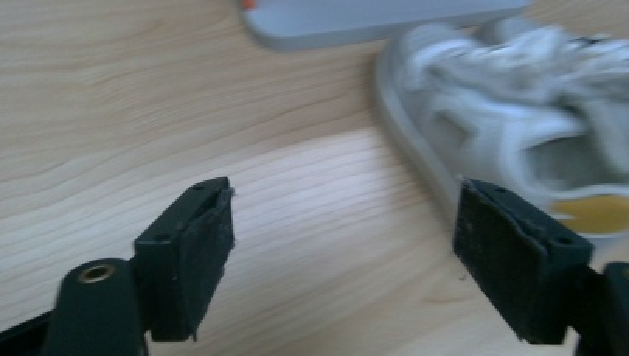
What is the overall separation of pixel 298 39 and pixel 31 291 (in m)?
0.197

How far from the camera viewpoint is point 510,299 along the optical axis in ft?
0.245

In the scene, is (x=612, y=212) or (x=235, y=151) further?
(x=235, y=151)

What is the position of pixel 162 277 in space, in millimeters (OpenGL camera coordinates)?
(-30, -20, -66)

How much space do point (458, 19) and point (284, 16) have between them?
13.7cm

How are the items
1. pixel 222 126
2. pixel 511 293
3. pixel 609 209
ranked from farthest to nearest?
pixel 222 126
pixel 609 209
pixel 511 293

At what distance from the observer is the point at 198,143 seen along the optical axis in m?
0.182

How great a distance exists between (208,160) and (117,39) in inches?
4.26

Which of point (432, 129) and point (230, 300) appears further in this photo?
point (432, 129)

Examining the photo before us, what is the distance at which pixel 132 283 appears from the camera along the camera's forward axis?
0.197 feet

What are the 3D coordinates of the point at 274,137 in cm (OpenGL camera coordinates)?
(-2.3, 2.3, -19.1)

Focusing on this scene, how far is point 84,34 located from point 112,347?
0.746 ft

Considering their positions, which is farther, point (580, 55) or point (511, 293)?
point (580, 55)

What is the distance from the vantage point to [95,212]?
0.511ft

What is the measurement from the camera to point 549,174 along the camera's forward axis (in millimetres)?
164

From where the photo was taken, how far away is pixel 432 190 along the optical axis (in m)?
0.188

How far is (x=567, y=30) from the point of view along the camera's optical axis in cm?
29.0

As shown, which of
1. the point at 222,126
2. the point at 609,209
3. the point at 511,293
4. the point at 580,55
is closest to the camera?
the point at 511,293

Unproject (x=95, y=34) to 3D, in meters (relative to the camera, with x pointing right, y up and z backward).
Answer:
(-0.137, 0.090, -0.209)

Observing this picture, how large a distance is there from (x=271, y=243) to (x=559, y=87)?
14.4cm

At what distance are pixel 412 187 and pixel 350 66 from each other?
96mm

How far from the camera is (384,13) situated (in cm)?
25.0

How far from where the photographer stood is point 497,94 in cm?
14.7
